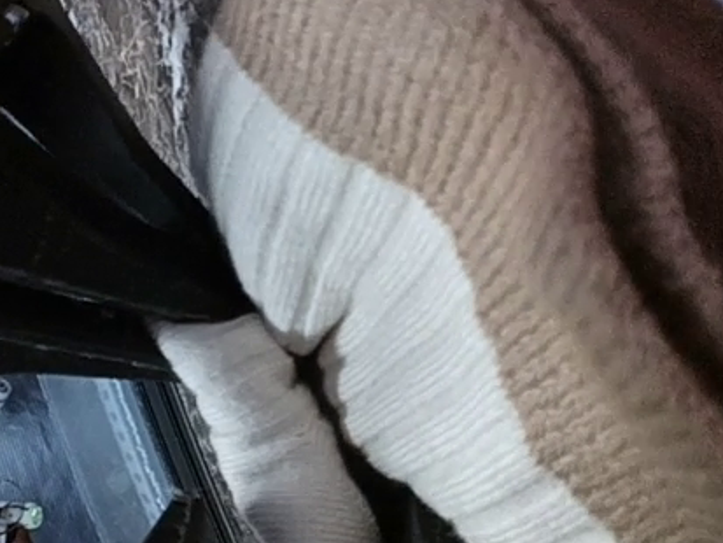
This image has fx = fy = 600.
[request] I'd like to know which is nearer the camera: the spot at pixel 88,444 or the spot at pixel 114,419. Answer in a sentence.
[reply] The spot at pixel 114,419 is nearer.
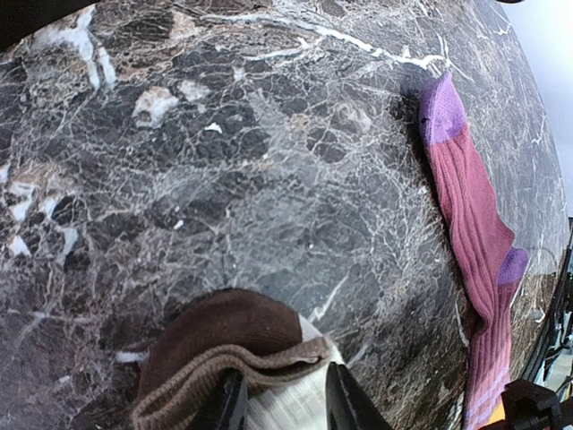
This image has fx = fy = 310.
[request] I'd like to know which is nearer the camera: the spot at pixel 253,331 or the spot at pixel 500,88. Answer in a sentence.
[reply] The spot at pixel 253,331 is nearer.
